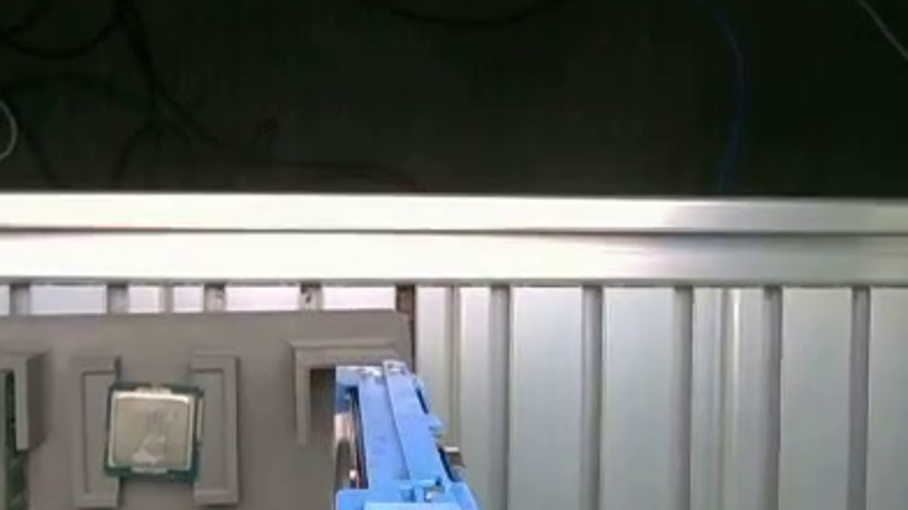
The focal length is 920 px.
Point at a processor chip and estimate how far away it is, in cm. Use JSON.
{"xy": [154, 418], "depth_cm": 35.6}
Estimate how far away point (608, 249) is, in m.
0.386
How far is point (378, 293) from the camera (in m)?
0.381
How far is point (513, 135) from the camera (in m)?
1.198
